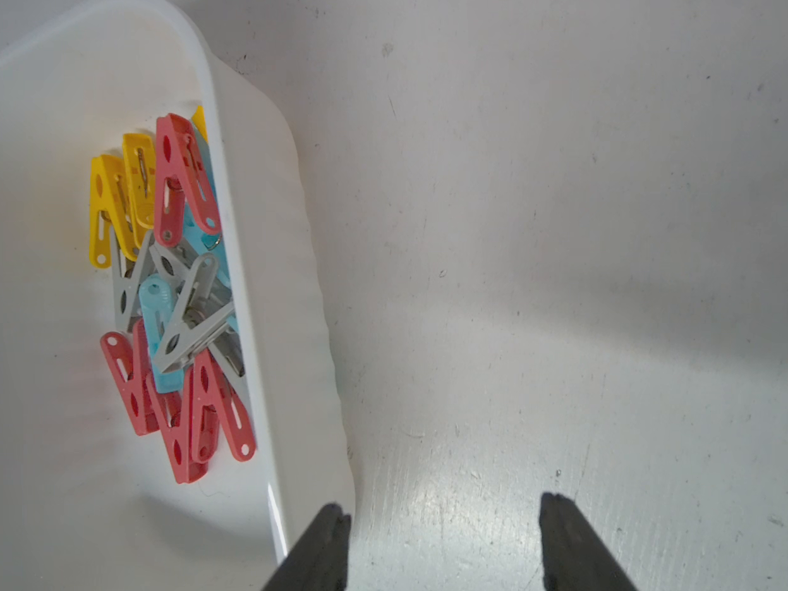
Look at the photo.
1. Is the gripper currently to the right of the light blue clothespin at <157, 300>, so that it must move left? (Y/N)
Y.
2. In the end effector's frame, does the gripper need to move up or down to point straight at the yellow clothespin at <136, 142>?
Up.
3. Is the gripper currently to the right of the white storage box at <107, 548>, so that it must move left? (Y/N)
Y.
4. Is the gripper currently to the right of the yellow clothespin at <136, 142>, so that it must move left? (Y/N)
Y.
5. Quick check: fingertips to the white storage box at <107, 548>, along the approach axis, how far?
6.4 cm.
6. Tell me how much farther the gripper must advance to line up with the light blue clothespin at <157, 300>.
10.6 cm.
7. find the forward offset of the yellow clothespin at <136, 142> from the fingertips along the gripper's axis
15.4 cm.
